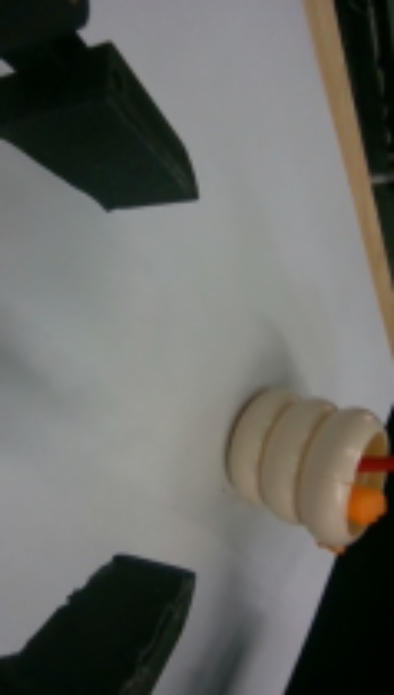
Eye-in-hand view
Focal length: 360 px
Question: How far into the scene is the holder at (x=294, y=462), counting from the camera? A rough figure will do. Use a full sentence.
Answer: The holder at (x=294, y=462) is at a depth of 25 cm.

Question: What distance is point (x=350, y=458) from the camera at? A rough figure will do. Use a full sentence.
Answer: Point (x=350, y=458) sits 23 cm from the camera.

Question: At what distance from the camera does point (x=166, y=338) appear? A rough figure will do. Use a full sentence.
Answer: By my estimate, point (x=166, y=338) is 23 cm from the camera.

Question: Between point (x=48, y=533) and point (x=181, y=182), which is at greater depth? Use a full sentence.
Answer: Comparing how far point (x=48, y=533) and point (x=181, y=182) are from the camera, the farther is point (x=48, y=533).

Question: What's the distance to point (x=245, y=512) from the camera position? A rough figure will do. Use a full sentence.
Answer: The photo places point (x=245, y=512) at a depth of 33 cm.

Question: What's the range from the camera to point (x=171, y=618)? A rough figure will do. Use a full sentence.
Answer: The distance between the lens and point (x=171, y=618) is 7 cm.

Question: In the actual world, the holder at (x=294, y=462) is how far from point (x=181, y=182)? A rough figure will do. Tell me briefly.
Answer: Straight-line distance, the holder at (x=294, y=462) to point (x=181, y=182): 23 cm.

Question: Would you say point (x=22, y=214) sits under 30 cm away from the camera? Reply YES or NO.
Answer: YES

